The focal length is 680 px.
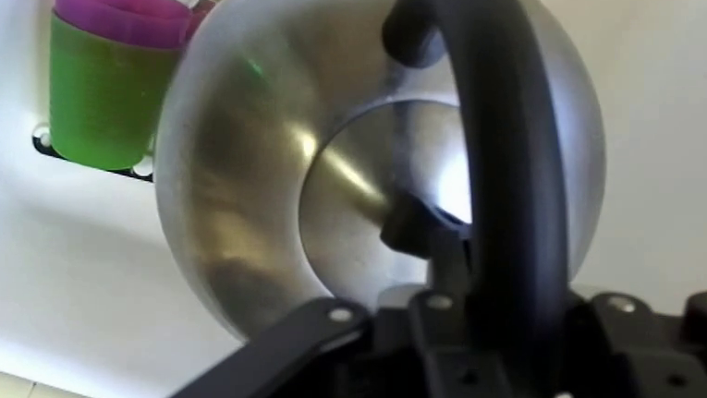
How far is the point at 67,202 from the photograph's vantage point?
1.460ft

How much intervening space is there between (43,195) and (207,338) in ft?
0.50

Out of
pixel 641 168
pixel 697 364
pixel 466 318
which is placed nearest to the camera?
pixel 697 364

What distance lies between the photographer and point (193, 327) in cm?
40.2

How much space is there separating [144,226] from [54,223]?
0.06m

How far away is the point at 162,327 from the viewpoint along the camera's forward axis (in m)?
0.39

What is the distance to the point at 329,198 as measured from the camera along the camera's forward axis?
0.19m

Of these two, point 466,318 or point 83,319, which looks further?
point 83,319

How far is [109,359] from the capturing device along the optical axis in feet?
1.15

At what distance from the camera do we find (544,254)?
0.370ft

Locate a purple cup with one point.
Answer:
[112, 3]

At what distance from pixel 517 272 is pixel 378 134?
0.08 metres

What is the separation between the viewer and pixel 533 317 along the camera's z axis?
4.53 inches

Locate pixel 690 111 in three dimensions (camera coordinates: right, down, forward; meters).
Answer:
(0.217, -0.057, 0.442)

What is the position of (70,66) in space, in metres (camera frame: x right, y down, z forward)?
(-0.157, -0.074, 0.374)

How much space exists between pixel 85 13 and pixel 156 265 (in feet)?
0.54

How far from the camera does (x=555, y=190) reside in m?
0.11

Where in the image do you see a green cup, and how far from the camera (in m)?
(110, 104), 0.384 m

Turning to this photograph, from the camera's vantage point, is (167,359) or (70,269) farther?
(70,269)
